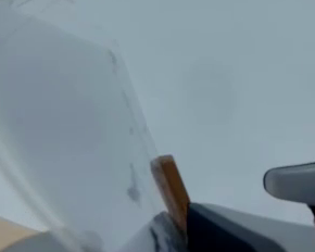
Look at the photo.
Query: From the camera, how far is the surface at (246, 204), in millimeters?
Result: Approximately 515 mm.
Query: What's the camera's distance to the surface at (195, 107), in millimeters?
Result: Approximately 589 mm.
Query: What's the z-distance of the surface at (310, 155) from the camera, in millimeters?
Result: Approximately 501 mm.
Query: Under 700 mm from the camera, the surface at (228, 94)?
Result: Yes.
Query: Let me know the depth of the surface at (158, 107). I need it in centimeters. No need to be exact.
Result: Approximately 61 cm.
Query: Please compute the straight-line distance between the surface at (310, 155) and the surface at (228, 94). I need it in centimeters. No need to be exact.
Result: Approximately 43 cm.
